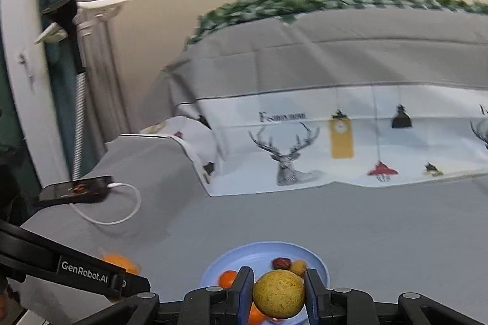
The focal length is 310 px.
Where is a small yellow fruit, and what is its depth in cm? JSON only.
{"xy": [278, 294], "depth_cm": 11.9}
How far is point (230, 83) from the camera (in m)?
0.822
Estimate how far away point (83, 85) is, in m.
0.769
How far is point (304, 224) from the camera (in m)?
0.629
